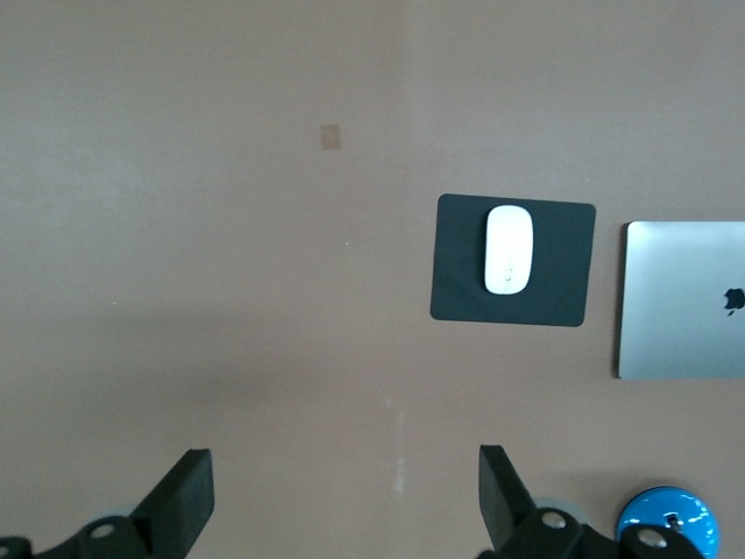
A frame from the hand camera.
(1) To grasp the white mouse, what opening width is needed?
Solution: approx. 0.061m
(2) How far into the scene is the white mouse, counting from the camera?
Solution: approx. 0.582m
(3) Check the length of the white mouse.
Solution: approx. 0.115m
